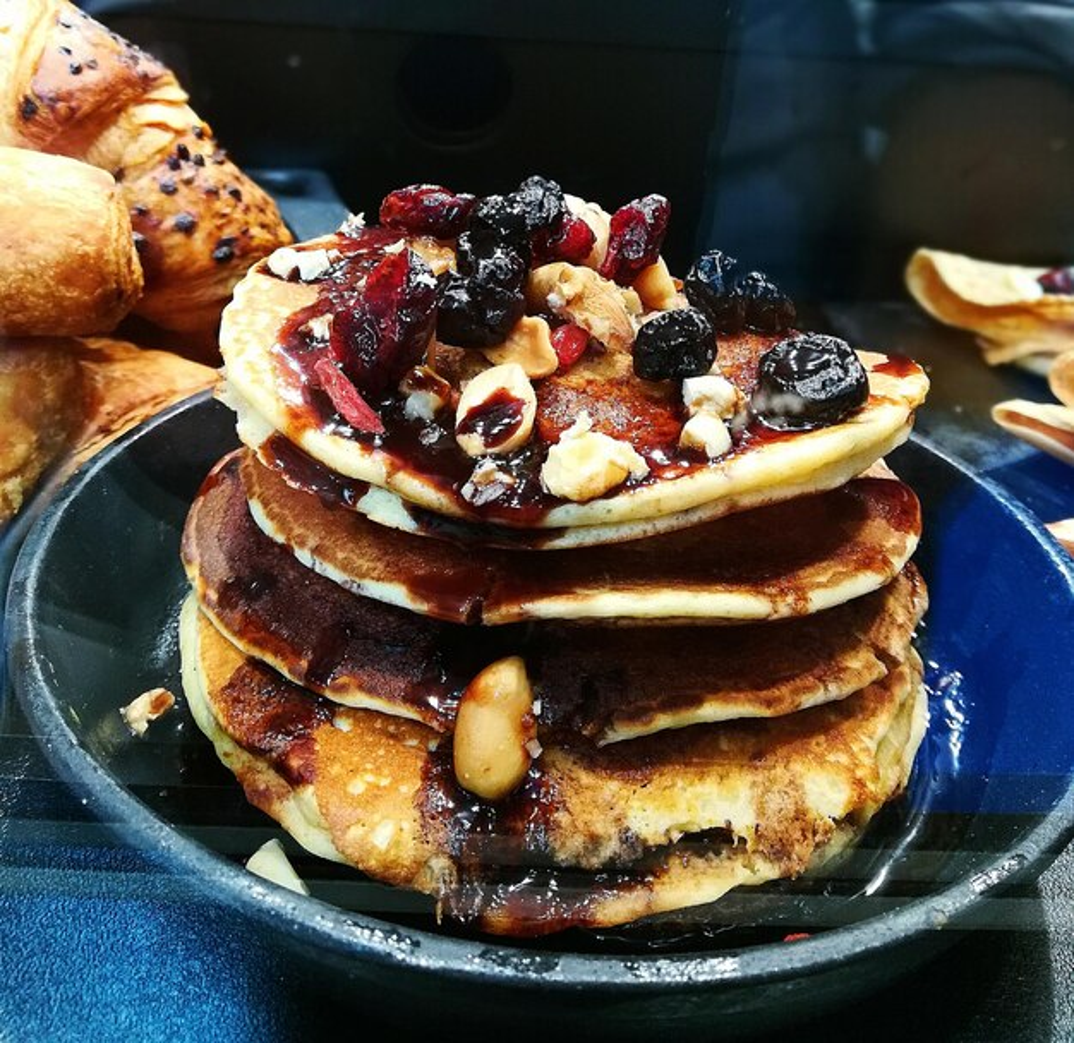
The dried cranberry located at (386, 323) sits 0.20 meters from the camera.
The actual length of the top pancake located at (570, 395) is close to 0.09 meters.
The real-world length of the golden brown pancake located at (555, 652) comes to approximately 0.09 meters.
The span of the chopped nut piece located at (494, 729) from edge to edge is 0.01 meters.
